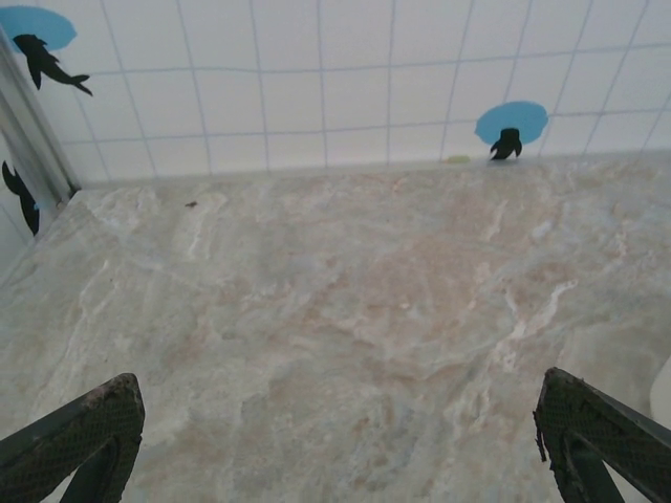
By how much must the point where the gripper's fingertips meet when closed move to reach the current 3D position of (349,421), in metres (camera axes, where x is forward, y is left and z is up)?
(0.167, -0.009, -0.075)

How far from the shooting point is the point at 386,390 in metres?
0.278

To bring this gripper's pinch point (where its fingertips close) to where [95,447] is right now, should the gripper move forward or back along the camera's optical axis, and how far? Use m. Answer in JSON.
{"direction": "back", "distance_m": 0.018}

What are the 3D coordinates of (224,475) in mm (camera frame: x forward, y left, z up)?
(240, 65, -131)

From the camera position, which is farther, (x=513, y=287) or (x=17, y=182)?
(x=17, y=182)

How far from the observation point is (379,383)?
28.2cm

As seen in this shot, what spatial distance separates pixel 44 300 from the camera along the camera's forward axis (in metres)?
0.353

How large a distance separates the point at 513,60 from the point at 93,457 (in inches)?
20.55

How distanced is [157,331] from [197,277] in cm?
6.3

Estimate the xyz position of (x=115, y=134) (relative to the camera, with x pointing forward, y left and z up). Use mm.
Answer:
(490, 263, 143)

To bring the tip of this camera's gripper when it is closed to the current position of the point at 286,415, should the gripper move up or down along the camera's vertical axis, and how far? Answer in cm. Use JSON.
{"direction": "down", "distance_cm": 7.3}

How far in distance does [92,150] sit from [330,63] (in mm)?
309

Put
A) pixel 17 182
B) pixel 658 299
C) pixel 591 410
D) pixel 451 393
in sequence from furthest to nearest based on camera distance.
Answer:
pixel 17 182 → pixel 658 299 → pixel 451 393 → pixel 591 410

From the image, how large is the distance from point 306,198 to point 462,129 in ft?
0.724

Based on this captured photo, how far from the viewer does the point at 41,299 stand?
35.3 cm

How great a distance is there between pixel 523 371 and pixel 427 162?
1.057ft

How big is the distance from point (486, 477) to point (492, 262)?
0.612ft

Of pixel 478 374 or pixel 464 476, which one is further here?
pixel 478 374

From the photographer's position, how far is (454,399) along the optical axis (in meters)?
0.270

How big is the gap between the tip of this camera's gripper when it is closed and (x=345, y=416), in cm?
18.4

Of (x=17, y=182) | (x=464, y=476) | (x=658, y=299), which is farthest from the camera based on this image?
(x=17, y=182)

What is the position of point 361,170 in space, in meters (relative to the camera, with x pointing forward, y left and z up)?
(0.529, -0.035, 0.107)

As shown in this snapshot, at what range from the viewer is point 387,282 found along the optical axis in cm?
35.3

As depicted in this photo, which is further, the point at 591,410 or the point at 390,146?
the point at 390,146

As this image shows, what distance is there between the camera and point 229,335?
1.040ft

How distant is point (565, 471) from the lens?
0.084 metres

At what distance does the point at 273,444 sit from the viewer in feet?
0.829
